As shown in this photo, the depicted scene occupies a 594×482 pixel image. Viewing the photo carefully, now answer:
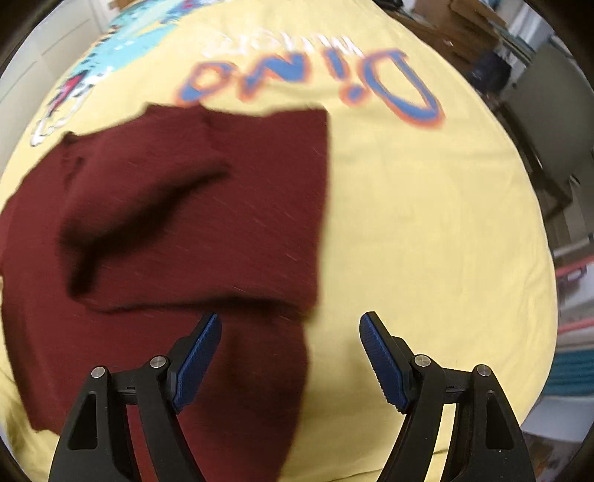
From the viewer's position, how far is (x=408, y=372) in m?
0.066

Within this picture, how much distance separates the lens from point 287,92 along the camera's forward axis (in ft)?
0.666

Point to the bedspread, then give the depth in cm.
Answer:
[426, 222], 17.3 cm

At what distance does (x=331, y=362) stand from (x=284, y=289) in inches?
2.44

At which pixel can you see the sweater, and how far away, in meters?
[185, 222], 0.149 meters

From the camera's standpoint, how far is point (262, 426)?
0.395 ft

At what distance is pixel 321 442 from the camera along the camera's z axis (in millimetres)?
128

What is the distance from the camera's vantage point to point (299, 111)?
18.9cm

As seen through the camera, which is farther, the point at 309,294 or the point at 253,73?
the point at 253,73

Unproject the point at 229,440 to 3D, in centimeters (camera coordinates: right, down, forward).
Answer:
(-4.4, 12.8, 11.2)

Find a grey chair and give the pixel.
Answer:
[557, 111]

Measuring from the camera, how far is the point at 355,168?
0.182 metres

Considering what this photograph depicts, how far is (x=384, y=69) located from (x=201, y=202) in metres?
0.325

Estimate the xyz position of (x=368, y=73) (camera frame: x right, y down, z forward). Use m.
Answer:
(0.102, -0.246, 0.229)

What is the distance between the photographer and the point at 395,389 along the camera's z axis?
65mm

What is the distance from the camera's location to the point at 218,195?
0.154 m

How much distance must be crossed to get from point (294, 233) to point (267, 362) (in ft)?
0.290

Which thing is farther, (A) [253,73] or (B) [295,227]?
(A) [253,73]

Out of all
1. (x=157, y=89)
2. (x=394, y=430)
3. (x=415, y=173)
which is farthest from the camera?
(x=157, y=89)

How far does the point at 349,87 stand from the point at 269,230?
0.646 feet
